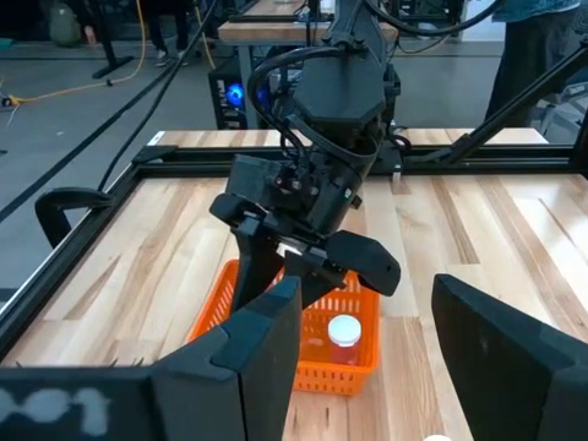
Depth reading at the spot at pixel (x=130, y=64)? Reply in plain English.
By my estimate, the spot at pixel (x=130, y=64) is 170.7 inches from the camera.
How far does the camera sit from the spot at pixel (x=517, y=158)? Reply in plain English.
By my estimate, the spot at pixel (x=517, y=158) is 24.6 inches from the camera.
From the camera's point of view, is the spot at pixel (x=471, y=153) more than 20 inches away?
Yes.
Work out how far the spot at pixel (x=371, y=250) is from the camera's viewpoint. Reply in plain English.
The estimated depth of the spot at pixel (x=371, y=250) from the camera is 10.9 inches.
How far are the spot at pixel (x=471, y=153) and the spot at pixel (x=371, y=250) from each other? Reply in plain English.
distance from the spot at pixel (x=471, y=153) to the spot at pixel (x=371, y=250) is roughly 16.3 inches
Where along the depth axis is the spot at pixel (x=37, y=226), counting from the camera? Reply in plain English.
From the viewpoint of this photo, the spot at pixel (x=37, y=226) is 82.4 inches away.
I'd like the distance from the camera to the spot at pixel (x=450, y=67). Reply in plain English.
By my estimate, the spot at pixel (x=450, y=67) is 148.0 inches from the camera.
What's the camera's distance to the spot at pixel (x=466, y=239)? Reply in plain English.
In this image, the depth of the spot at pixel (x=466, y=239) is roughly 19.3 inches.
